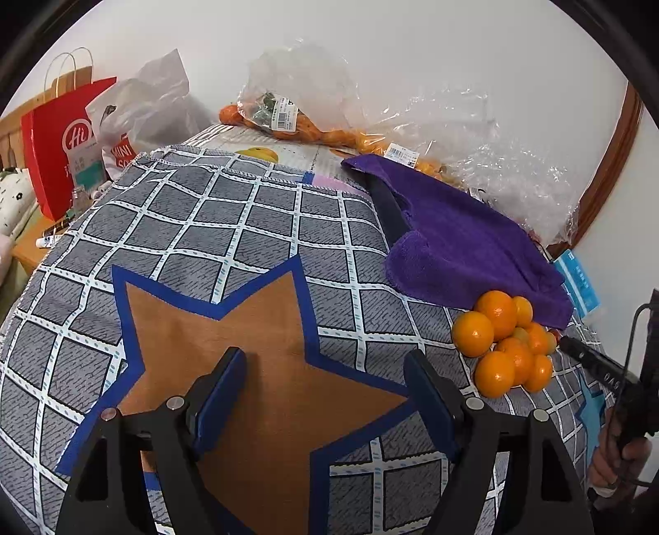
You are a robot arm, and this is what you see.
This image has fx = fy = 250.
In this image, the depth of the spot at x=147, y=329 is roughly 10.4 centimeters.
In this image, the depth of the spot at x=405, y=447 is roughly 10.5 centimeters.
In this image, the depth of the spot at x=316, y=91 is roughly 29.1 centimeters.
